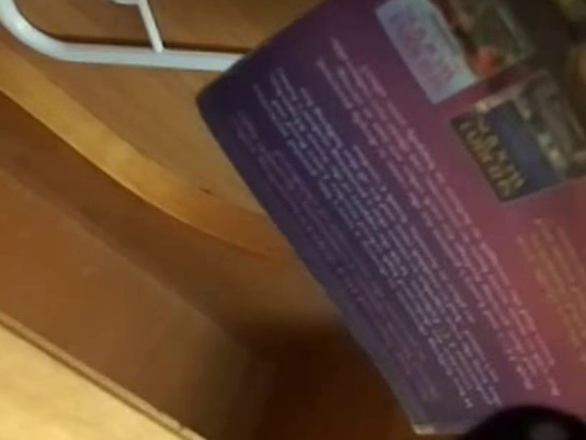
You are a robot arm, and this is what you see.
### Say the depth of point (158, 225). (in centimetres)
Depth: 46.9 centimetres.

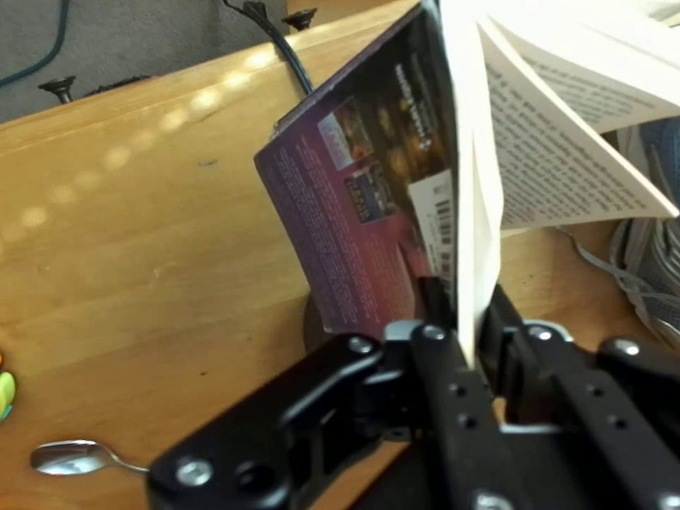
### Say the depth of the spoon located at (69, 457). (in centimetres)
Depth: 46.9 centimetres.

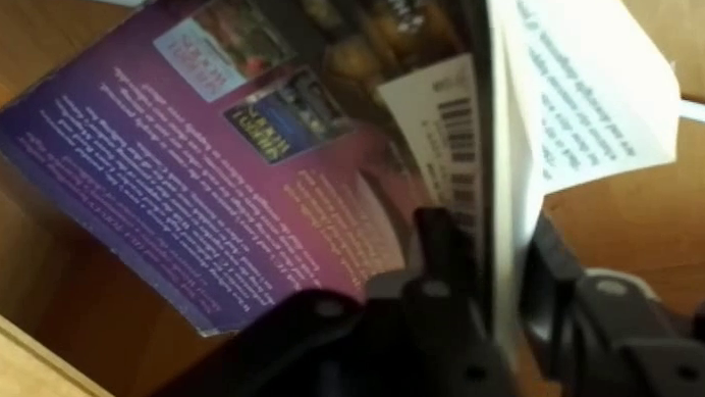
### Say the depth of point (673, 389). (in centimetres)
Depth: 9.5 centimetres.

